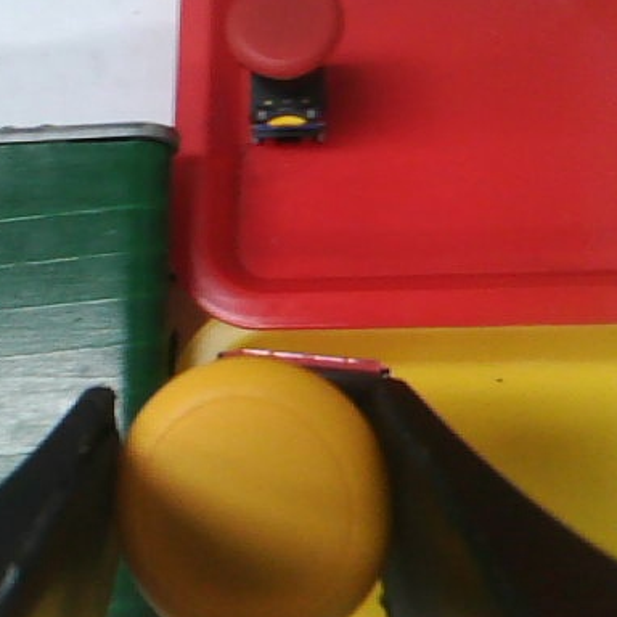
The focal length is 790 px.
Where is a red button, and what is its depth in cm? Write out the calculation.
Location: (283, 31)
Edges: (227, 24), (341, 24)
Span in the image = 341 - 227 = 114 px
Real span ≈ 3.8 cm
Distance from the camera = focal length · real span / span in the image = 790 · 3.8 / 114 = 26.3 cm
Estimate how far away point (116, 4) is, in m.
0.360
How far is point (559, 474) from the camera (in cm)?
29.2
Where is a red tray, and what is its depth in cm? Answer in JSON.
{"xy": [540, 153], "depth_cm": 32.3}
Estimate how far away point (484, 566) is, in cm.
7.0
